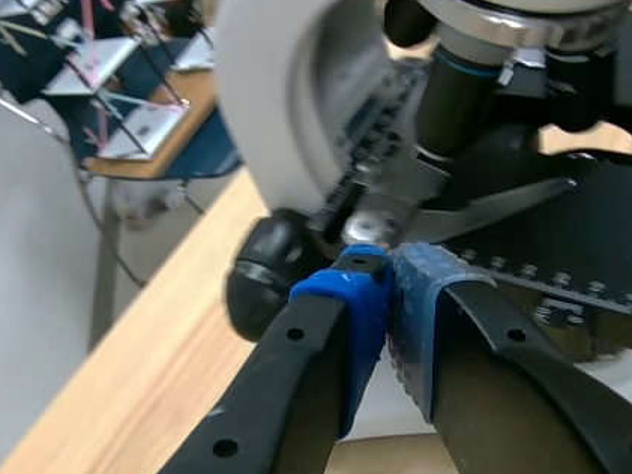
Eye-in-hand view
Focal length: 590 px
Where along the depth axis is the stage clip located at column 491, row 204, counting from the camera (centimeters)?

19.3 cm.

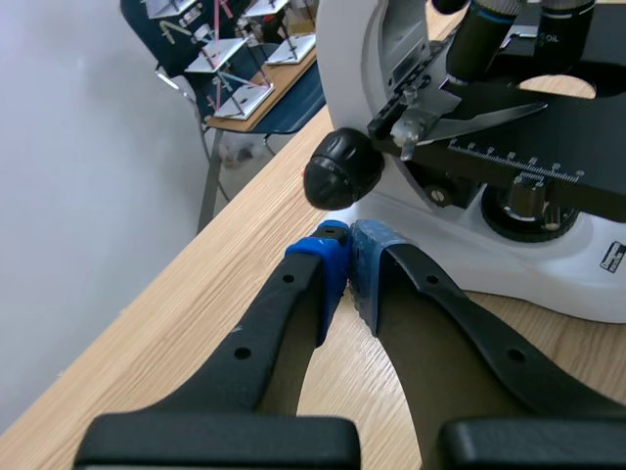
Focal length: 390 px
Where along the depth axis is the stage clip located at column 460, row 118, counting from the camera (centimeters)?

20.3 cm.

